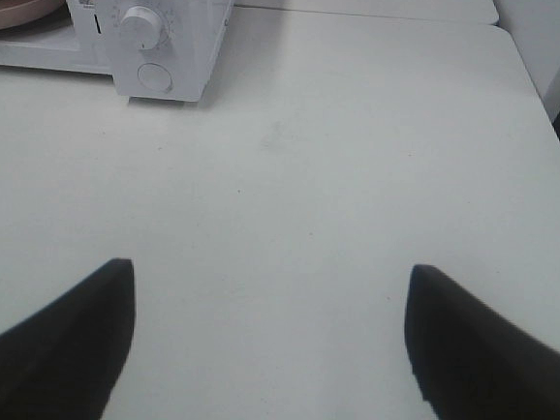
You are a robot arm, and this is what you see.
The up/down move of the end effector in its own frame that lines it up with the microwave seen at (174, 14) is 0.046 m up.
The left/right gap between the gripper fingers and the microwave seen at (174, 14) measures 0.087 m to the left.
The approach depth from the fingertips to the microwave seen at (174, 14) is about 0.377 m.
